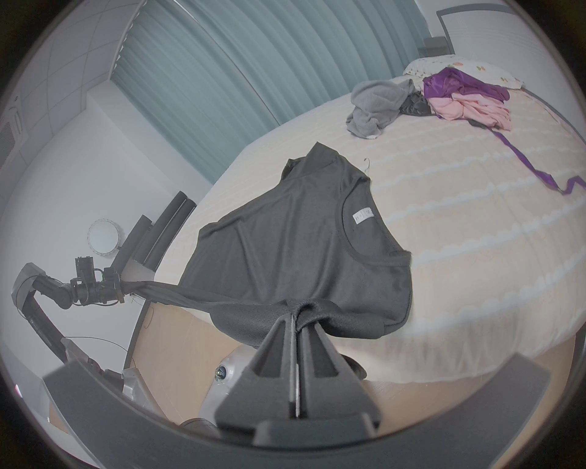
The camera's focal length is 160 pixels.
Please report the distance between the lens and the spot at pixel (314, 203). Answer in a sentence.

The camera is separated from the spot at pixel (314, 203) by 0.32 metres.

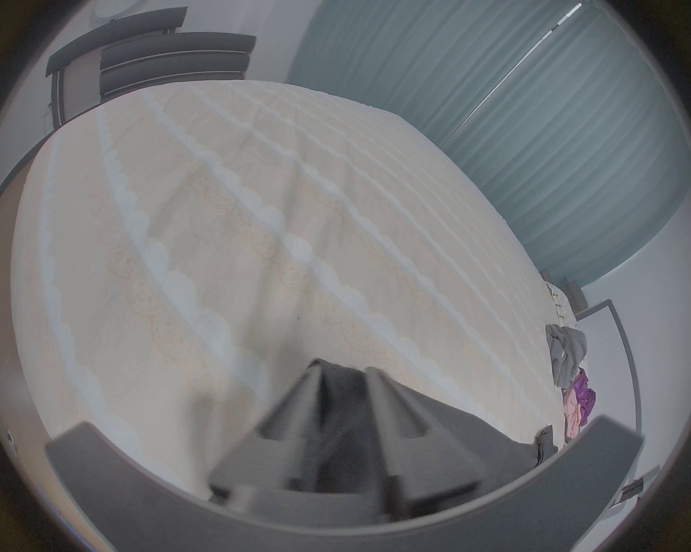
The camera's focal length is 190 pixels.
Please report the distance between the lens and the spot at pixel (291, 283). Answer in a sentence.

The camera is separated from the spot at pixel (291, 283) by 0.11 metres.

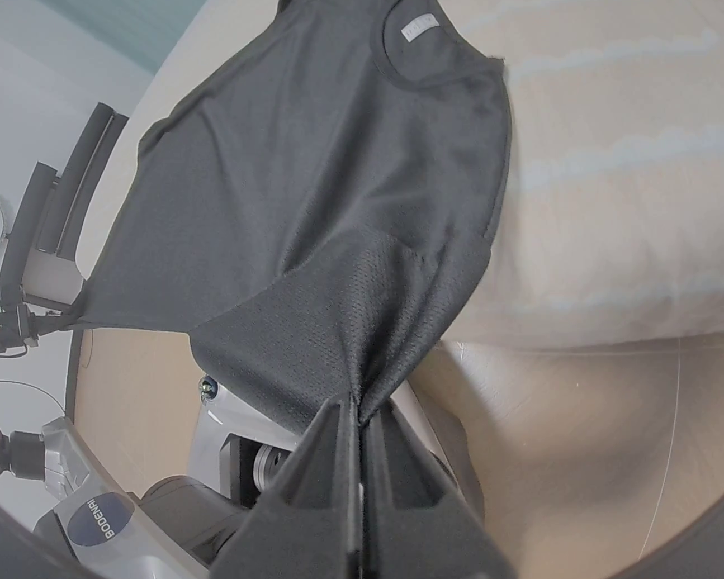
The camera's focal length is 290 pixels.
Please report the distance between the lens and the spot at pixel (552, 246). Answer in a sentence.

The camera is separated from the spot at pixel (552, 246) by 0.13 metres.

